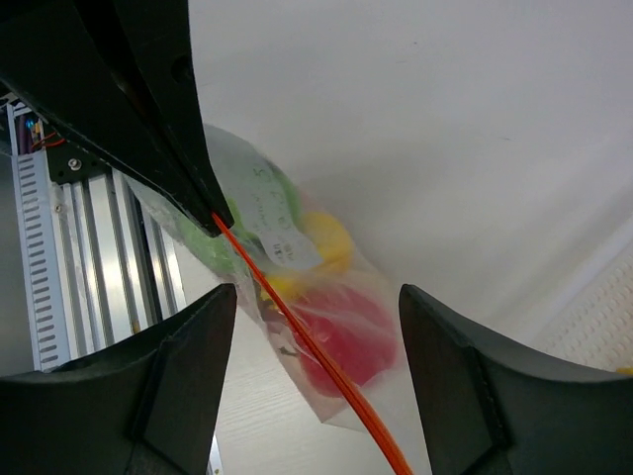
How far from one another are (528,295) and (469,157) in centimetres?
16.0

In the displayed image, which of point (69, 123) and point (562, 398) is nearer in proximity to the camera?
point (562, 398)

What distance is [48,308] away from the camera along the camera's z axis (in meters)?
0.42

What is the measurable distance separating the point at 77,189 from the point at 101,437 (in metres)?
0.47

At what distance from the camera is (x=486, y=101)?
446mm

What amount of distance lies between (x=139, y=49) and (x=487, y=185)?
39.5 centimetres

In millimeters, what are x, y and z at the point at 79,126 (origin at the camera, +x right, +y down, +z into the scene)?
(-67, -32, 106)

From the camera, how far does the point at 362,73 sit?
1.525ft

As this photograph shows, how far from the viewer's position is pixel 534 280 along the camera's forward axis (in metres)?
0.40

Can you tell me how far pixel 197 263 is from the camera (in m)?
0.42

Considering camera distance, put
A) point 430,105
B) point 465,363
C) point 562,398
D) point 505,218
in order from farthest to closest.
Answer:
point 430,105 > point 505,218 > point 465,363 > point 562,398

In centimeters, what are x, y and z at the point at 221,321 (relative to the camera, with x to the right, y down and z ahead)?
(-3.3, 2.6, 12.7)

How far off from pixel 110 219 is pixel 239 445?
285 mm

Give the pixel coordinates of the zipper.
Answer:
(297, 332)

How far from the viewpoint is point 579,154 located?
0.42 m

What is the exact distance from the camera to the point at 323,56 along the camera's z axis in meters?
0.47

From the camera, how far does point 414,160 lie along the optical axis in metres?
0.43

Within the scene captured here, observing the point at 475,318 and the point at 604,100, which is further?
the point at 604,100
